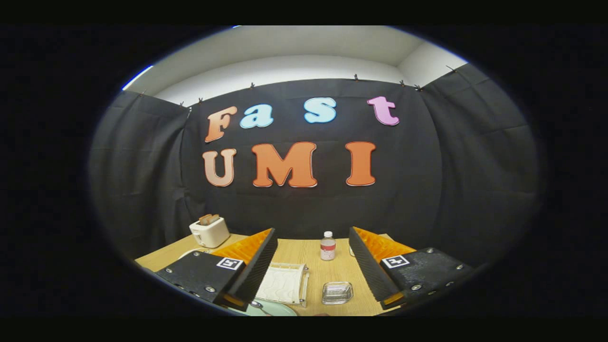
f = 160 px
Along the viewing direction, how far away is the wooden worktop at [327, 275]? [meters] The wooden worktop at [327, 275] sits about 0.477 m away.
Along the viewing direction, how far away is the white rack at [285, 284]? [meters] The white rack at [285, 284] sits about 0.407 m away.
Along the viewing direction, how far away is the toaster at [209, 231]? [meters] The toaster at [209, 231] sits about 0.574 m away.
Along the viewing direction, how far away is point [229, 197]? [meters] Point [229, 197] sits about 0.816 m away.
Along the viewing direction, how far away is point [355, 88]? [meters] Point [355, 88] sits about 0.697 m away.
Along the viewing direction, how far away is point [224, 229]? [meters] Point [224, 229] sits about 0.702 m away.
